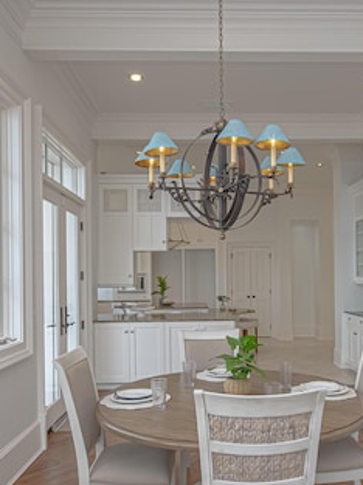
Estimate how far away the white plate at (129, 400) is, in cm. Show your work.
Edges: (110, 399), (152, 399)
Actual span ≈ 20.7 cm
Span in pixels = 152 − 110 = 42 px
Focal length ≈ 450 px
Depth = focal length × actual span / span in pixels = 450 × 20.7 / 42 = 221.8 cm
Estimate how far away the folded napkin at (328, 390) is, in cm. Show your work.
Edges: (292, 387), (356, 395)
Actual span ≈ 33.4 cm
Span in pixels = √((356 − 292)² + (395 − 387)²) = 64 px
Depth = focal length × actual span / span in pixels = 450 × 33.4 / 64 = 234.8 cm
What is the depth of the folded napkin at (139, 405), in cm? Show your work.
Edges: (99, 401), (169, 401)
Actual span ≈ 34.0 cm
Span in pixels = 169 − 99 = 70 px
Depth = focal length × actual span / span in pixels = 450 × 34.0 / 70 = 218.6 cm
